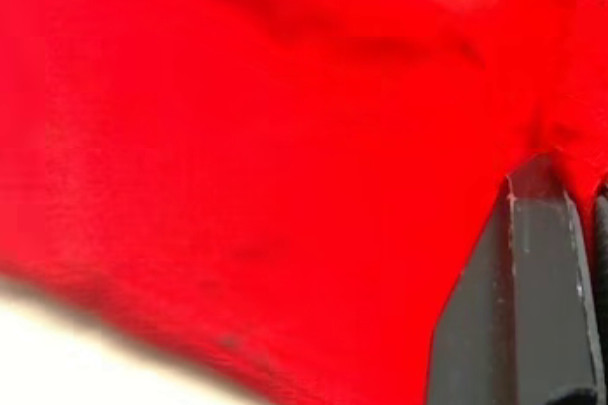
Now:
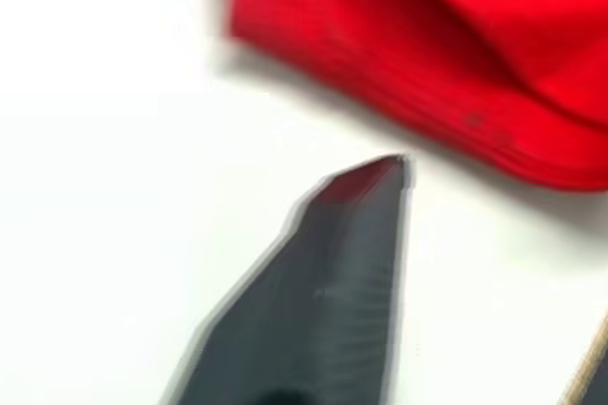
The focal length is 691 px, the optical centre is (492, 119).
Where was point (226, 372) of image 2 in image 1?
on the gripper
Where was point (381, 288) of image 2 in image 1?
on the gripper
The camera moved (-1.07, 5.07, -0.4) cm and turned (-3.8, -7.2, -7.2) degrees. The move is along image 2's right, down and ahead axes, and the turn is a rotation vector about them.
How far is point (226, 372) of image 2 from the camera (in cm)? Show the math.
In image 1: it moves with the camera, so can't triangulate
Depth by eye: about 5.8 cm
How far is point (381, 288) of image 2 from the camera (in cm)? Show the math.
In image 1: it moves with the camera, so can't triangulate
Depth by eye: about 7.8 cm
